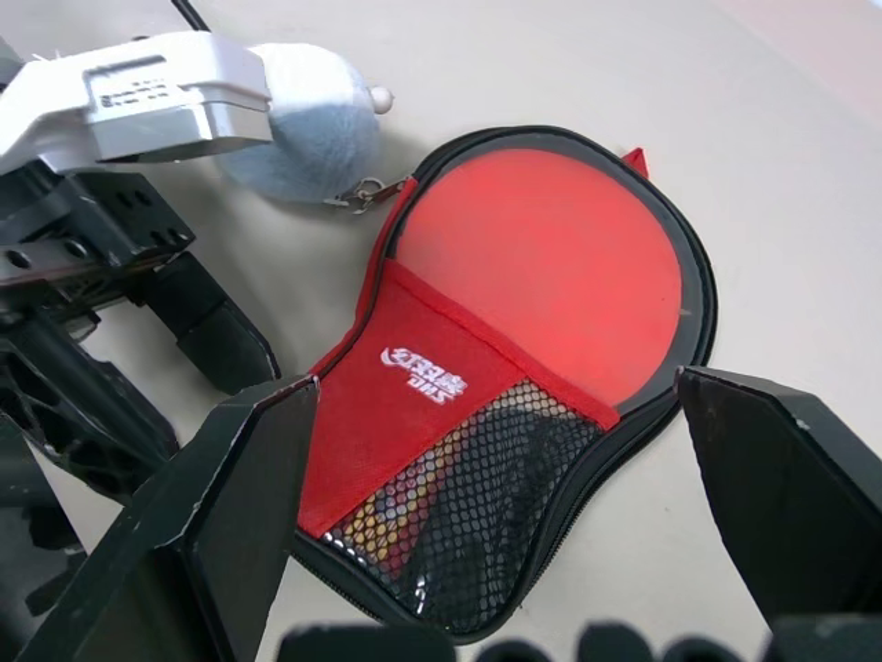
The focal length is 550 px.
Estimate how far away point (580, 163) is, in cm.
33.3
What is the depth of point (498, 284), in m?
0.28
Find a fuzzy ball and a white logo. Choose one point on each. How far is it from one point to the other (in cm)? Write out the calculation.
Fuzzy ball: at (323, 151), depth ≈ 24.2 cm
White logo: at (430, 378), depth ≈ 24.7 cm
Offset in the image plane ≈ 11.2 cm
Depth offset = 24.7 - 24.2 = 0.5 cm
Straight-line distance = √(offset in the image plane² + depth offset²) = √(11.2² + 0.5²) = 11.2 cm
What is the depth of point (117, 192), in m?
0.17
